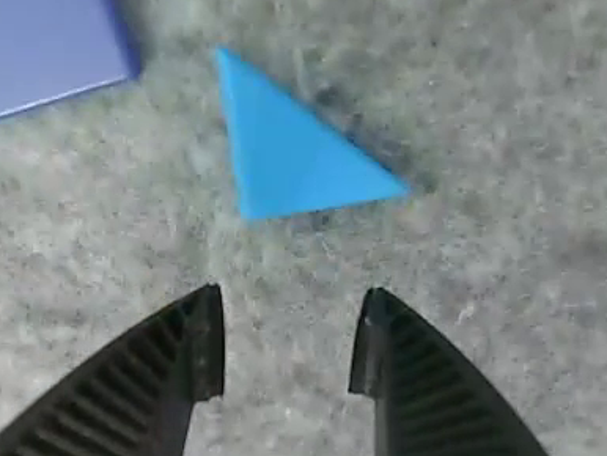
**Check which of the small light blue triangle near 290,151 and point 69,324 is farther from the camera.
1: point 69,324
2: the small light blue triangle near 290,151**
1

